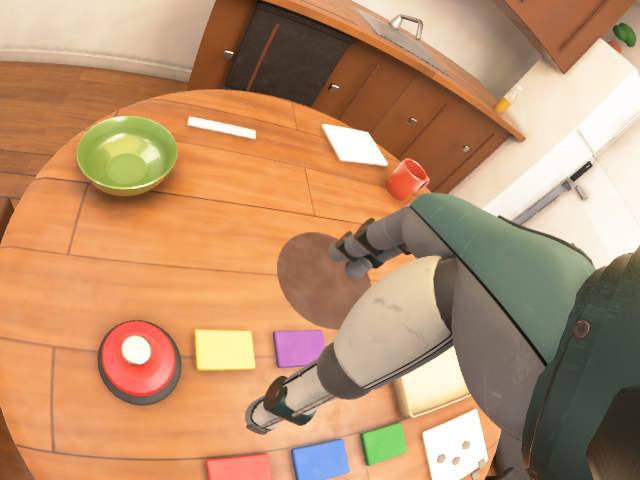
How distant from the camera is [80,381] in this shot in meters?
0.294

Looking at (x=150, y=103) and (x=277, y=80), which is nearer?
(x=150, y=103)

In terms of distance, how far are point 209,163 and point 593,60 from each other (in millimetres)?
2210

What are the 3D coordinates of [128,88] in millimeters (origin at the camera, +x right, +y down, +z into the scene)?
(-1192, -943, 1570)

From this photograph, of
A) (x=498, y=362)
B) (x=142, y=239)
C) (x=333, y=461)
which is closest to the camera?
(x=498, y=362)

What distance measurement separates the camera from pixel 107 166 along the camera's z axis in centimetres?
46.3

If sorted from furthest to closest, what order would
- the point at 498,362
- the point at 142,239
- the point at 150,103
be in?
the point at 150,103, the point at 142,239, the point at 498,362

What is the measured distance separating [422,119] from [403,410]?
1.547m

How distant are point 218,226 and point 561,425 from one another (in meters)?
0.538

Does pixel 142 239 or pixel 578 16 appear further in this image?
pixel 578 16

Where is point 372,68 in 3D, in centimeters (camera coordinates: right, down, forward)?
(24.2, -78.9, 130.1)

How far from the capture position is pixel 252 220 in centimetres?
56.8

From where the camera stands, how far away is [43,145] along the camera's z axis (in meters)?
1.106

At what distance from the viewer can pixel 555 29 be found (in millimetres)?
1134

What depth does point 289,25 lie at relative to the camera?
1.021 m

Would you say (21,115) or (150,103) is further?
(21,115)

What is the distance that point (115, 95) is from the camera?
58.72 inches

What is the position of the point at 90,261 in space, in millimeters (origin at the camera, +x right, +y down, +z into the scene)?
(-336, 32, 380)

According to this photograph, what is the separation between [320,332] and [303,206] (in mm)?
268

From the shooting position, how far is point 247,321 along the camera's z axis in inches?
18.13

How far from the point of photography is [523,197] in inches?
76.34

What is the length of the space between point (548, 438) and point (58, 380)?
464mm

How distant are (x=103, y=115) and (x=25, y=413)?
1.687m
